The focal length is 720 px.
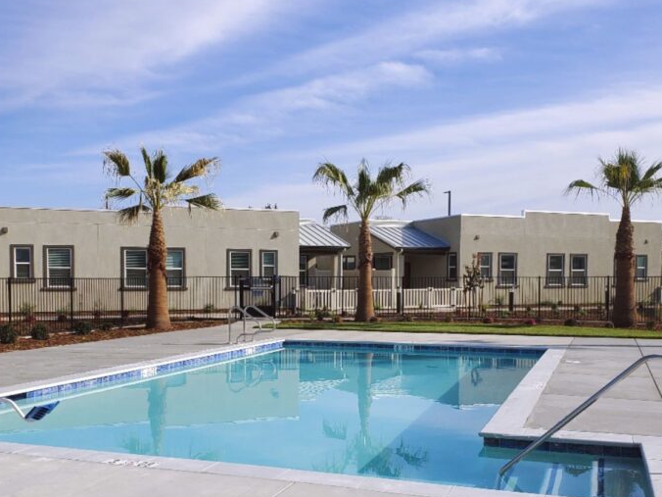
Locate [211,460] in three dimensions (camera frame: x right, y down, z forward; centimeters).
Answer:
(-139, 245, 827)

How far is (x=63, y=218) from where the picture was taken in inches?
980

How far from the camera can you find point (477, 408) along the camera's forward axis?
36.8ft

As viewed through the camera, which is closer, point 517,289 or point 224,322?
point 224,322

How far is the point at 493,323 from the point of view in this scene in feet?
78.9

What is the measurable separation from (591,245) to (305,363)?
2252 cm

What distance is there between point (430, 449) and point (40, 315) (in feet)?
61.3

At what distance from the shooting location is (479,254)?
3191cm

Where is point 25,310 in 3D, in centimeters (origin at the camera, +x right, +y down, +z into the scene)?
(-1001, 202, 2319)

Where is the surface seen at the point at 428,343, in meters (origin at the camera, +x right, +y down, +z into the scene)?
(2.36, 2.32, 17.79)

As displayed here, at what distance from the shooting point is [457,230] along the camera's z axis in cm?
3222

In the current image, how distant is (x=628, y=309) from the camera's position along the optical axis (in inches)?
879

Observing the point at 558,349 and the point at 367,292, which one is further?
the point at 367,292

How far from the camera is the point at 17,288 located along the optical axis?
944 inches

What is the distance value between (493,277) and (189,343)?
59.6 ft

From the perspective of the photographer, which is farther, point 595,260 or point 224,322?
point 595,260

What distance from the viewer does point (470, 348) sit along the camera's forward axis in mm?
17643

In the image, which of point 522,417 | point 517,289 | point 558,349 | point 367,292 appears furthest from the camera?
point 517,289

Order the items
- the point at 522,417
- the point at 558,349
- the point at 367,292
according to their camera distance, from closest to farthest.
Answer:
the point at 522,417 → the point at 558,349 → the point at 367,292

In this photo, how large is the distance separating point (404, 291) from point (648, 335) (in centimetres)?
1114

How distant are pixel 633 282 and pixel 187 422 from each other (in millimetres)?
16670

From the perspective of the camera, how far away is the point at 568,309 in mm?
31330

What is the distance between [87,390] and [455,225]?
2309 cm
